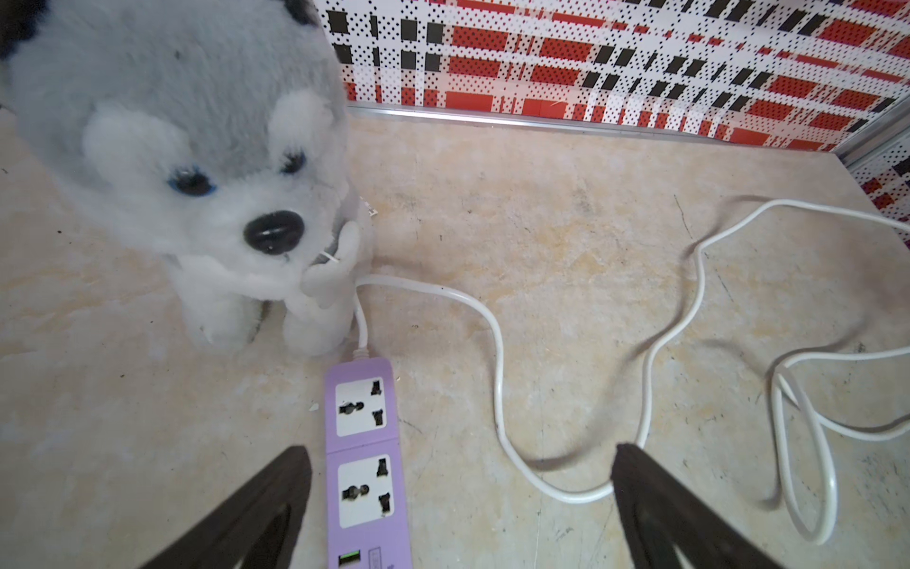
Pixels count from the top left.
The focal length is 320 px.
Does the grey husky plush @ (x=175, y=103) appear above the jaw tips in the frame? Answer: Yes.
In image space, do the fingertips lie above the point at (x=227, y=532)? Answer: Yes.
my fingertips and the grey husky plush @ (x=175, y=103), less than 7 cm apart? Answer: No.
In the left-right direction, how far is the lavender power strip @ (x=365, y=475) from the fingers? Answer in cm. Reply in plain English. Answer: Measured left/right from the fingertips, the lavender power strip @ (x=365, y=475) sits 6.4 cm to the left.
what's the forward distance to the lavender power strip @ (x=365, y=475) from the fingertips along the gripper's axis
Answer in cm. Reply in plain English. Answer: The remaining forward travel before the fingers are even with the lavender power strip @ (x=365, y=475) is 7.4 cm.
